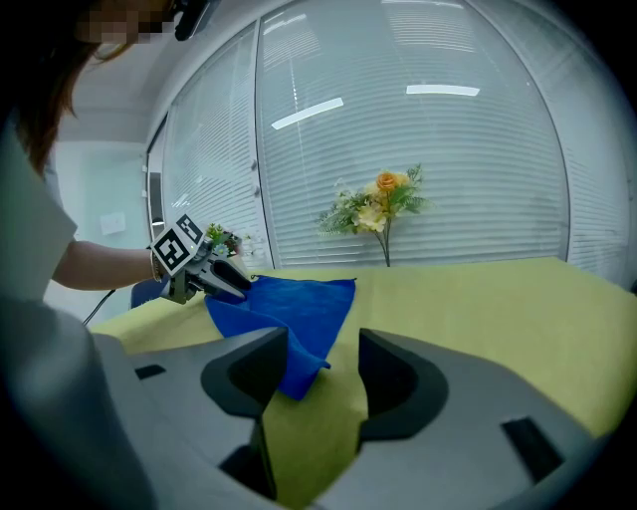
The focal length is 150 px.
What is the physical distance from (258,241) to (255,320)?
367mm

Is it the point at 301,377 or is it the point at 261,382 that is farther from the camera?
the point at 301,377

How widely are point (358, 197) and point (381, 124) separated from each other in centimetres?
22.5

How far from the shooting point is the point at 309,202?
17.01 inches

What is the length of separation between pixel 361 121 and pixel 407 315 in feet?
1.508

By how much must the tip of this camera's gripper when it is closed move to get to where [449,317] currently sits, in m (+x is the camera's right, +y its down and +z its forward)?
(0.164, 0.024, 0.039)

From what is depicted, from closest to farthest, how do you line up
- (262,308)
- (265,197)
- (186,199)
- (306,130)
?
1. (262,308)
2. (306,130)
3. (265,197)
4. (186,199)

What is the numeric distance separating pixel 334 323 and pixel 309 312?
1.93 inches

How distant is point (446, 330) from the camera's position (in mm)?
128

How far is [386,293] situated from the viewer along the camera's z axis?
0.783ft

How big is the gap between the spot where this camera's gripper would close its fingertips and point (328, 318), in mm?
98

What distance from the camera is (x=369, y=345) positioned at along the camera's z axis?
7.8 cm

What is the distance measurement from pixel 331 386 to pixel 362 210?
0.301 meters

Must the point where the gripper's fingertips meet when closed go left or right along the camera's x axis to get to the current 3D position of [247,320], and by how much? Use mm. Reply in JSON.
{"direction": "left", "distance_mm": 100}

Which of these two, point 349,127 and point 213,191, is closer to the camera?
point 349,127

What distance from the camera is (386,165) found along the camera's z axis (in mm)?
329

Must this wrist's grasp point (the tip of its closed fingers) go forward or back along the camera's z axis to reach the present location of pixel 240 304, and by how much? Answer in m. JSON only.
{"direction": "forward", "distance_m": 0.157}

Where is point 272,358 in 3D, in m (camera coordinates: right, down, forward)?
(-0.029, 0.060, 0.075)

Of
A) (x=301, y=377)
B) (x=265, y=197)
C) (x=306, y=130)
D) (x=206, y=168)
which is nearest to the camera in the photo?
(x=301, y=377)

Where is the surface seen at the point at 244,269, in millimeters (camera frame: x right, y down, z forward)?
(-231, 43, 417)

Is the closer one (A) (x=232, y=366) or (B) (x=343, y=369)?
(A) (x=232, y=366)

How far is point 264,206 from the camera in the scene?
1.568 feet

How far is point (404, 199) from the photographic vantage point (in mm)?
259

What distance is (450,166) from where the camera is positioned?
10.52 inches

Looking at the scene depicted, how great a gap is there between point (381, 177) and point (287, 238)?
1.107ft

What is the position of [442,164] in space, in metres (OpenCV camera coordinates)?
(0.290, -0.218, 0.274)

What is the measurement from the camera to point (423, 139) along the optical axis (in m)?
0.276
